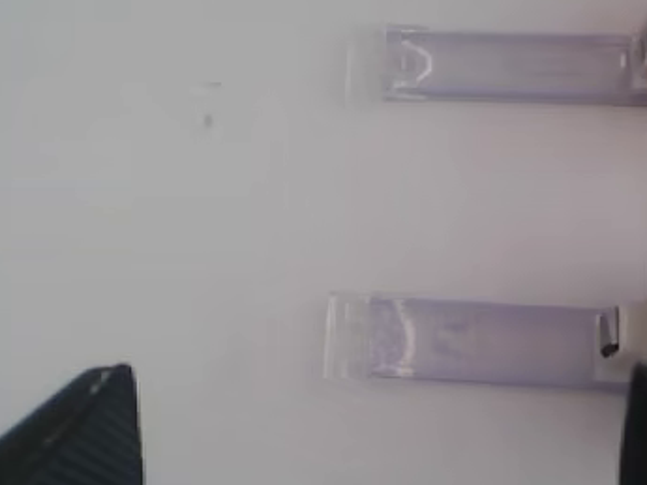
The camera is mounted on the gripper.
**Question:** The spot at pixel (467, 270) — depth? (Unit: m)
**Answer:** ~0.379m

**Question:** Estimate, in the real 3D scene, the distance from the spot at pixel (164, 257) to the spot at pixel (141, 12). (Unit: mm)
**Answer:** ~123mm

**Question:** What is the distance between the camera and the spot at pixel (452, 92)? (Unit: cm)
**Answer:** ~40.5cm

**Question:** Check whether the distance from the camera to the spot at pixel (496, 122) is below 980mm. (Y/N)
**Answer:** Y

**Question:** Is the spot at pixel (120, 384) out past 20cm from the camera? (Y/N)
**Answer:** N

